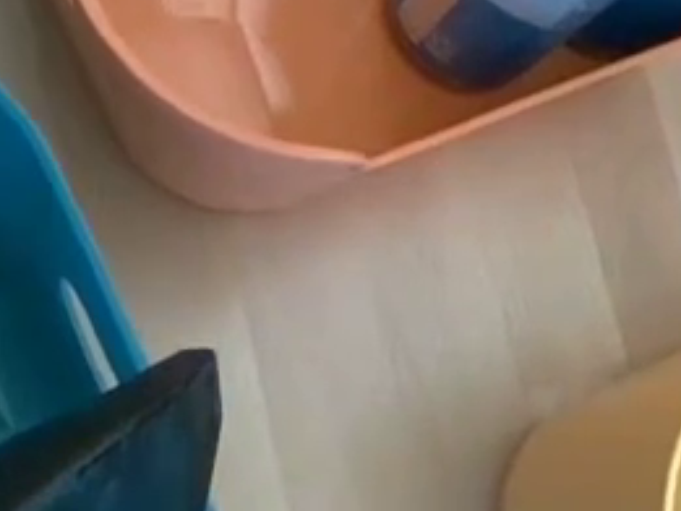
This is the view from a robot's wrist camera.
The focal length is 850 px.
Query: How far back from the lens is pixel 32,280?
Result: 24.9 cm from the camera.
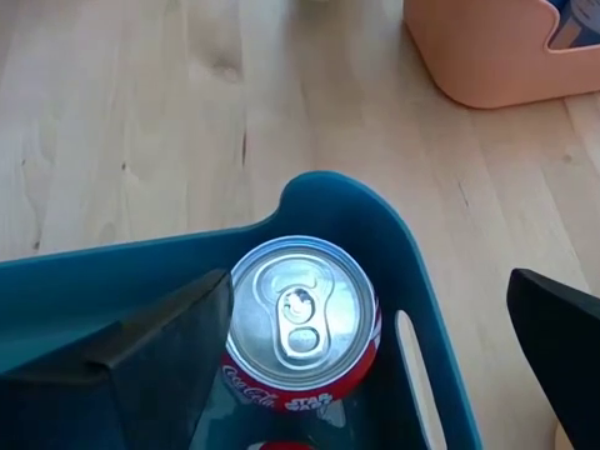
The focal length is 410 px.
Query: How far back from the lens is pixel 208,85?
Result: 34.4 cm from the camera.
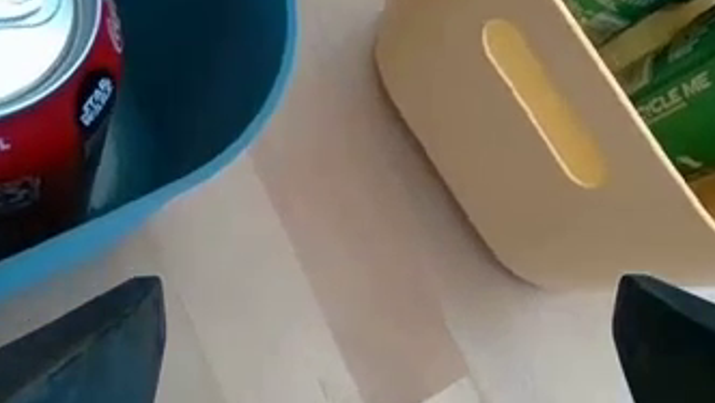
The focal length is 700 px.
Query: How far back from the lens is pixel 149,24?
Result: 22.6 cm from the camera.
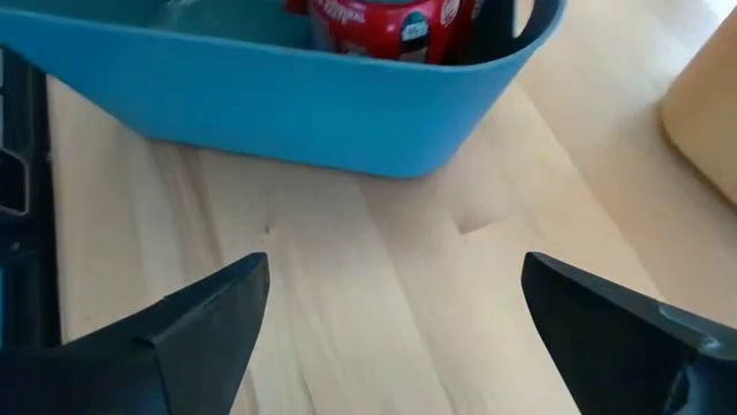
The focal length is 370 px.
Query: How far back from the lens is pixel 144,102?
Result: 19.3 cm from the camera.
